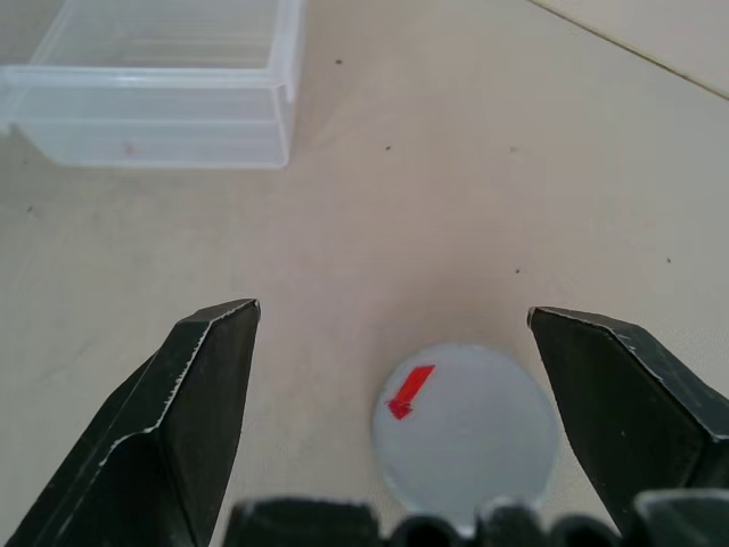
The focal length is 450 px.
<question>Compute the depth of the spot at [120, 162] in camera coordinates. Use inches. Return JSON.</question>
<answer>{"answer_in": 7.6}</answer>
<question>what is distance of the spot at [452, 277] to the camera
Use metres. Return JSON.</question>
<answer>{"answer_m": 0.165}</answer>
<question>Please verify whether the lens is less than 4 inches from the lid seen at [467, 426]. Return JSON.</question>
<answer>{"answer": false}</answer>
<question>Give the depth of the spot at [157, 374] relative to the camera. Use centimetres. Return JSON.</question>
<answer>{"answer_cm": 6.5}</answer>
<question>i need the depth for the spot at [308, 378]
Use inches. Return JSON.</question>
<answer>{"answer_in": 5.8}</answer>
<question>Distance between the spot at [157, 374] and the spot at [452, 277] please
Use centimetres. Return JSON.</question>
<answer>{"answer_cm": 11.9}</answer>
